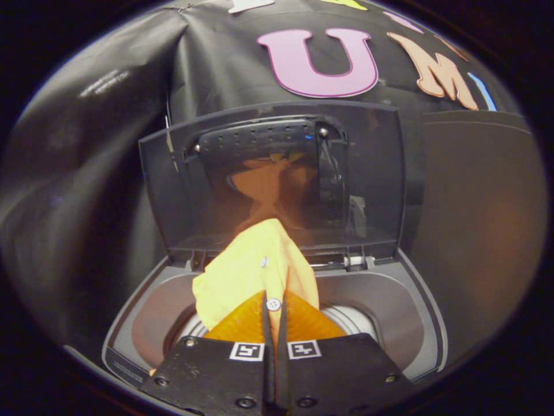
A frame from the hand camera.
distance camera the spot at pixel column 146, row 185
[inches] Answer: Its depth is about 9.4 in.
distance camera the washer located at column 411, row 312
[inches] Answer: About 5.4 in from the camera.
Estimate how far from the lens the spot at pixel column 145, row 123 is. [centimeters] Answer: I'd estimate 32.4 cm.
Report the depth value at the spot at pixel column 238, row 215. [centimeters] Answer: Approximately 24.7 cm.
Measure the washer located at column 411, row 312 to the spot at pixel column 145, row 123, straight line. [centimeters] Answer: Around 61.8 cm.
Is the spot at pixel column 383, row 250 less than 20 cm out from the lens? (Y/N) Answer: N
